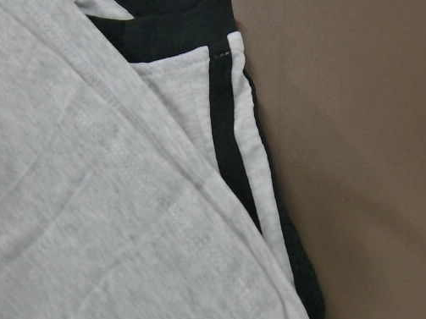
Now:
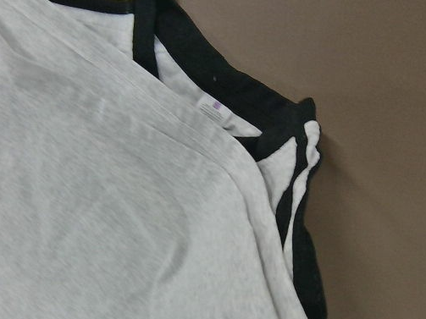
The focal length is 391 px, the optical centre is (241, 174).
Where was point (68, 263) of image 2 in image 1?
out of view
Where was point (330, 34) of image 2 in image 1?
out of view
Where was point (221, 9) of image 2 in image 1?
out of view
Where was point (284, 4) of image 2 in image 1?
out of view
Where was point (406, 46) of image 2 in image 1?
out of view
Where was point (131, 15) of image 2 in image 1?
out of view
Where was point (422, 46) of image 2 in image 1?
out of view
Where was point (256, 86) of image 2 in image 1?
out of view
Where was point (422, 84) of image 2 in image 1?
out of view
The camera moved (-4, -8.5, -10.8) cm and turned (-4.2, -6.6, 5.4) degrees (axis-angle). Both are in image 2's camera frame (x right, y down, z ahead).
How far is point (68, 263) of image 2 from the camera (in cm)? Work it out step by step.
Same point in image 1: out of view, so can't triangulate
Estimated depth ≈ 27.0 cm
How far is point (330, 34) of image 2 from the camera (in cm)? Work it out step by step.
Same point in image 1: out of view, so can't triangulate
Estimated depth ≈ 28.3 cm
